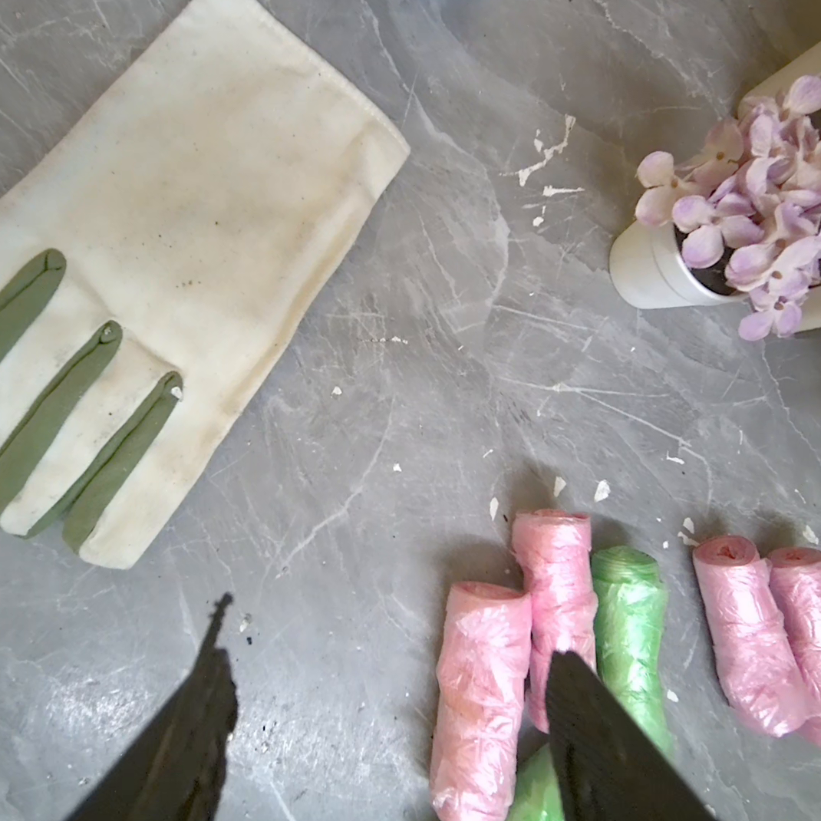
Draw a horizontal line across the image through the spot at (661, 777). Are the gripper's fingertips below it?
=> No.
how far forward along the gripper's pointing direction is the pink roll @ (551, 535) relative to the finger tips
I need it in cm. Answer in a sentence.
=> Ignoring sideways offset, the pink roll @ (551, 535) is ahead of the fingertips along the gripper's pointing direction by 14 cm.
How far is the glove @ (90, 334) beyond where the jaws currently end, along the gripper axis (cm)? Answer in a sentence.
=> Along the tool axis, the glove @ (90, 334) sits beyond the tool tip by 15 cm.
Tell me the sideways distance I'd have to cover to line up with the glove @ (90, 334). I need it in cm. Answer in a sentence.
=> The lateral move that lines the hand up with the glove @ (90, 334) is 13 cm left.
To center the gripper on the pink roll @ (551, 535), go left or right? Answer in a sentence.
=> With the gripper as reference, the pink roll @ (551, 535) sits to the right.
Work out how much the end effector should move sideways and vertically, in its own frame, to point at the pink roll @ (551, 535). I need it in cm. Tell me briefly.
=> Move the gripper 8 cm right and 9 cm down.
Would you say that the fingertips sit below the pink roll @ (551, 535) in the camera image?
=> Yes.
